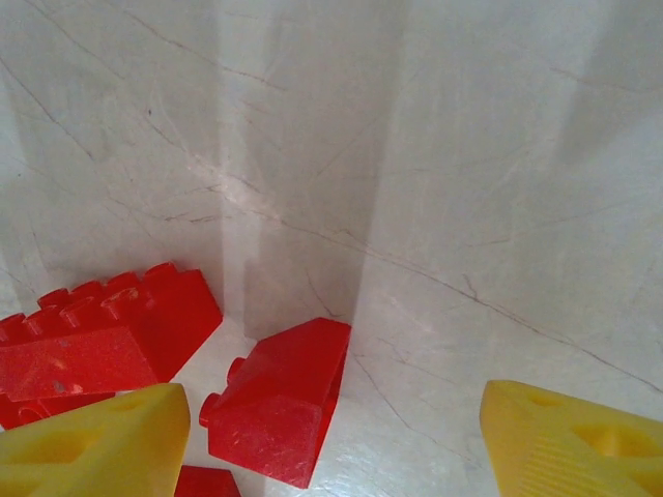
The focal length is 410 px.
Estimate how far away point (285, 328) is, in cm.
12.5
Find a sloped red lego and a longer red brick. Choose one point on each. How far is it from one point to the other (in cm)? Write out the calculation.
Sloped red lego: at (275, 398), depth: about 9.6 cm
Longer red brick: at (105, 335), depth: about 10.0 cm
Difference in the image plane: about 4.5 cm
Depth difference = 10.0 - 9.6 = 0.4 cm
Distance = sqrt(difference in the image plane^2 + depth difference^2) = sqrt(4.5^2 + 0.4^2) = 4.5 cm
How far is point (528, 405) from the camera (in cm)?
7.6
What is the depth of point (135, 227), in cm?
12.5
